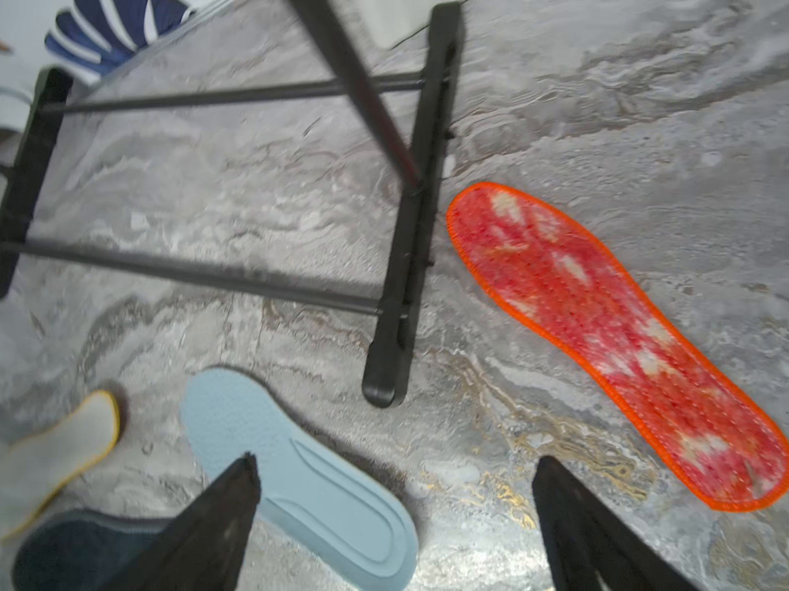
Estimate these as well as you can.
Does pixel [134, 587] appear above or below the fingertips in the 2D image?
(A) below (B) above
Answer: A
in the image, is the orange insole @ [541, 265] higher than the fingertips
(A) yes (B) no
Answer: A
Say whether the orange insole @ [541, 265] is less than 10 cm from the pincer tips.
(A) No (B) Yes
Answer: A
